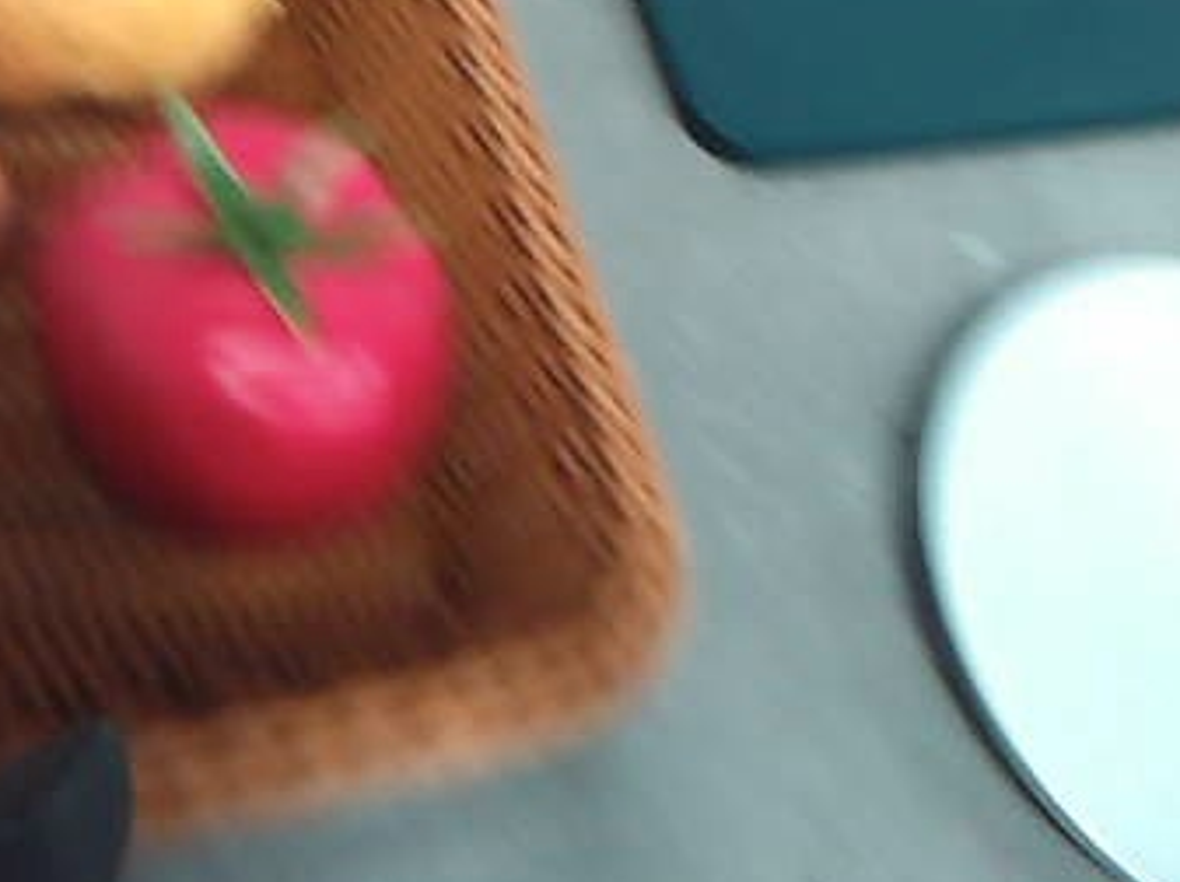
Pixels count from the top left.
Does the red tomato seen at (243, 421) exceed the width that fits between gripper fingers opened to 20 cm?
=> no
Without touching the camera, which way should the red tomato seen at (243, 421) be moved sideways so that it's centred horizontally in the frame?
=> right
